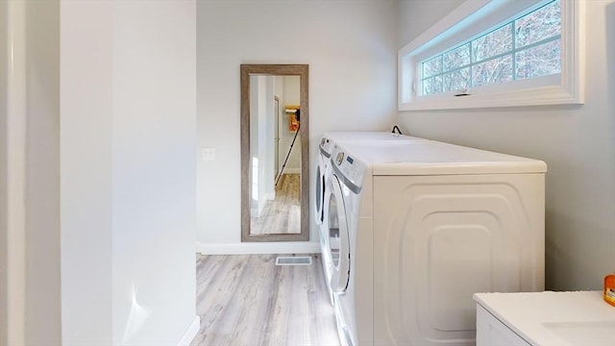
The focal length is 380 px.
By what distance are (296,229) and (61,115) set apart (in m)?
3.40

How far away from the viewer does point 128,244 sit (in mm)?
1427

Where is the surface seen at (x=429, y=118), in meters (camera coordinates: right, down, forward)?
(0.91, -0.41, 2.85)

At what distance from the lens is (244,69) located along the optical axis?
356 centimetres

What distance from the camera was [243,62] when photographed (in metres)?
3.57

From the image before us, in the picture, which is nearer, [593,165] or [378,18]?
[593,165]

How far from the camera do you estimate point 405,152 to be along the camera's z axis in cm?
171

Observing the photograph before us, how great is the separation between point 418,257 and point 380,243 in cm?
14

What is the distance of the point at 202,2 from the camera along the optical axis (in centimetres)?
356

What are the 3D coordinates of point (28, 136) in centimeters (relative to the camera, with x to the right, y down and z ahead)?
(-31, -4, 43)

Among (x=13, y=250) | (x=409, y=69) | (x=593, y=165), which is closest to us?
(x=13, y=250)

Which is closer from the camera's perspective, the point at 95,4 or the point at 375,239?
the point at 95,4

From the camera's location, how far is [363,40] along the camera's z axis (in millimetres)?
3609

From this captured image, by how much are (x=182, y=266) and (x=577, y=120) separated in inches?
72.4

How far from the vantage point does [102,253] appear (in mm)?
561

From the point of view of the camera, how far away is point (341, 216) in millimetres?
1592

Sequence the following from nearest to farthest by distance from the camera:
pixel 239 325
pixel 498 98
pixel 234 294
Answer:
pixel 498 98
pixel 239 325
pixel 234 294

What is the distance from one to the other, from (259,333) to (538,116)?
1827 mm

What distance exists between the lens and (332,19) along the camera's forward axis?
11.8 feet

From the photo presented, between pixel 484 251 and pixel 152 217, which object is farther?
pixel 152 217

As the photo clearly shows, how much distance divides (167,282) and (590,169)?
1.77 metres

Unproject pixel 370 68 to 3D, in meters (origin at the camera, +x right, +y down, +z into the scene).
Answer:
(0.60, -0.99, 3.63)

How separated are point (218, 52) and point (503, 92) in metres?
2.60
